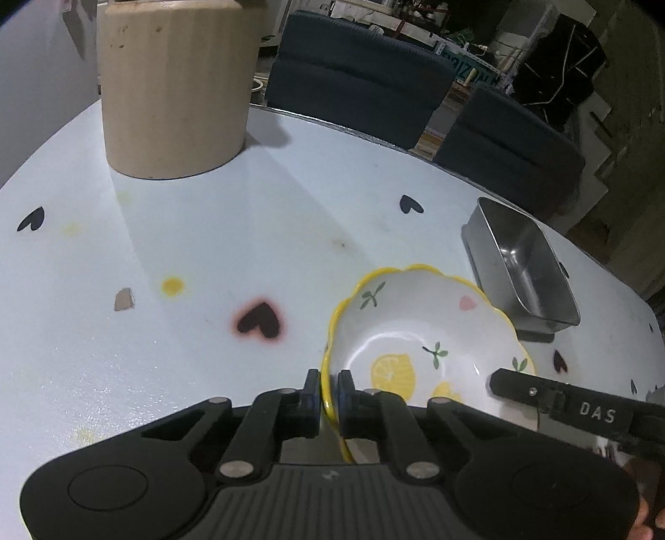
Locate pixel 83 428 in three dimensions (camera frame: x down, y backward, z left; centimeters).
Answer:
(8.1, -11.5, 13.6)

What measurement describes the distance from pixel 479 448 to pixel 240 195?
24.4cm

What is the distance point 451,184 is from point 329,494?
15.47 inches

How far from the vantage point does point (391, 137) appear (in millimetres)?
717

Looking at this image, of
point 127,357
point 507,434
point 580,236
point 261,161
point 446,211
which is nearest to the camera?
point 507,434

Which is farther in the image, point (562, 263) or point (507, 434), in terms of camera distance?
point (562, 263)

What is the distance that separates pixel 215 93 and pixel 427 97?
576mm

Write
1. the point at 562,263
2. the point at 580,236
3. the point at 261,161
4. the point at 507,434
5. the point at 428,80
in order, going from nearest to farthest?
the point at 507,434
the point at 261,161
the point at 562,263
the point at 428,80
the point at 580,236

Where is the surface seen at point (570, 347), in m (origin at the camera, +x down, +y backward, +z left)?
(0.080, -0.276, -0.272)

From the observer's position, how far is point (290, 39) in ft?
1.831

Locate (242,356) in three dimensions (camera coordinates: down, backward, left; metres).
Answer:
(0.050, -0.173, 0.052)

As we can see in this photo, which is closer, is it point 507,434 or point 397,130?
point 507,434

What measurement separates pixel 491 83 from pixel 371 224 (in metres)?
1.784

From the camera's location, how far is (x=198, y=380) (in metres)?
0.156

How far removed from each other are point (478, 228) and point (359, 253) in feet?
0.389

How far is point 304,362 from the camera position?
0.182 metres

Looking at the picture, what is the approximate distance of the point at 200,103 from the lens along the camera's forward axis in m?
0.200

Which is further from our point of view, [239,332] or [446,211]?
[446,211]

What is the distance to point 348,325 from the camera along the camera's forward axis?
177mm

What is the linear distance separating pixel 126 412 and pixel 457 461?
6.33 inches

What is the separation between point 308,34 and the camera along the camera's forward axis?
54.6cm

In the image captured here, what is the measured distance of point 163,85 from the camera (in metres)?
0.173

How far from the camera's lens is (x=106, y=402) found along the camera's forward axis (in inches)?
5.08
